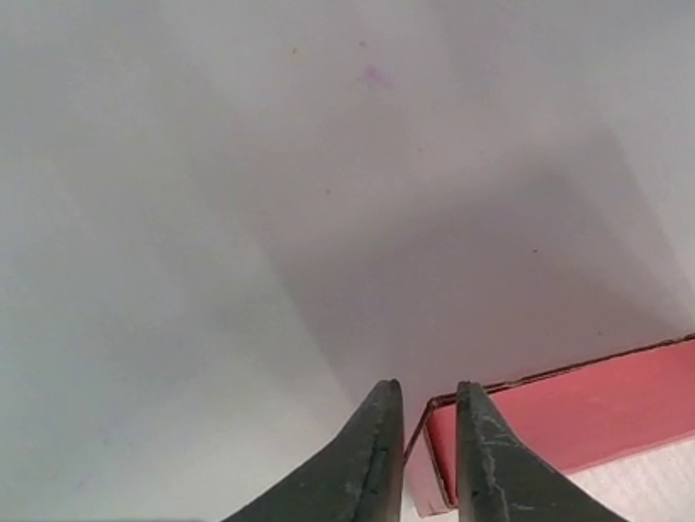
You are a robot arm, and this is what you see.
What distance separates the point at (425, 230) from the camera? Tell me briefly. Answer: 0.255 meters from the camera.
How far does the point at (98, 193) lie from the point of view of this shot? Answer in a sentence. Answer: The point at (98, 193) sits about 0.248 meters away.
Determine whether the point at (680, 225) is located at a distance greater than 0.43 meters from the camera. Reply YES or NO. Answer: NO
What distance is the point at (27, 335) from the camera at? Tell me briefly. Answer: 0.241 meters or so.
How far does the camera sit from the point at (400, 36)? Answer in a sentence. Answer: It's about 0.263 meters away.
